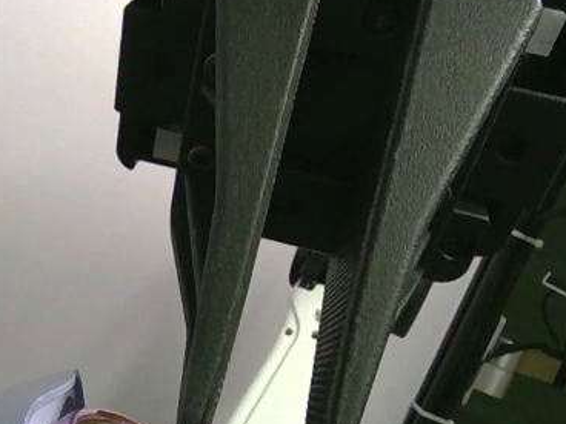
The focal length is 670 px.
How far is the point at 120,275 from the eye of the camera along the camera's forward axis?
66.8cm

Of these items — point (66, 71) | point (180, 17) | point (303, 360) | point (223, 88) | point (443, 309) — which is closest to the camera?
point (223, 88)

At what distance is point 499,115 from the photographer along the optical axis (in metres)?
0.16

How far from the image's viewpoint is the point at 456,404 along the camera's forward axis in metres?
0.72

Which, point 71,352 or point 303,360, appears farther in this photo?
point 71,352

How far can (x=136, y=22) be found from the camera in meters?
0.15

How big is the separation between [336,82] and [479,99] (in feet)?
0.12

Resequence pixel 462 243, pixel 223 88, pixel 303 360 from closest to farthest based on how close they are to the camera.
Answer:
pixel 223 88
pixel 462 243
pixel 303 360

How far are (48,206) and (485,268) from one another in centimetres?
45.0

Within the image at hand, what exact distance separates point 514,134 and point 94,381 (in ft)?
1.98

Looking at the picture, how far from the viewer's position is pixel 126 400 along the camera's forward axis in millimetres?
682

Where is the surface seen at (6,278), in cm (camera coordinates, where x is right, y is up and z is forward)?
(-28.1, -6.8, 64.5)

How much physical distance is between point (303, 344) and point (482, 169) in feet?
1.00

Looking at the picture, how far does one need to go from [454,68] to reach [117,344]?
0.61 m

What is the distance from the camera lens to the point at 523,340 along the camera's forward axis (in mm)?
738

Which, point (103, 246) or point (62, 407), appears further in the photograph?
point (103, 246)

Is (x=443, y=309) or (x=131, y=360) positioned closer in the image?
(x=131, y=360)

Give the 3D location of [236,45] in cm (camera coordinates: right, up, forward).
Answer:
(-0.9, 3.0, 12.2)

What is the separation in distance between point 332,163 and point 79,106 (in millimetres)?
539

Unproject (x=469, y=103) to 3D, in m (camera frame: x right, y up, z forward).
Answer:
(0.030, 0.018, 0.119)

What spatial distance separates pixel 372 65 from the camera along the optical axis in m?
0.15

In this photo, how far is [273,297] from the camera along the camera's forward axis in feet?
2.31

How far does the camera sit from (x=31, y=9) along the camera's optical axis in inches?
24.70
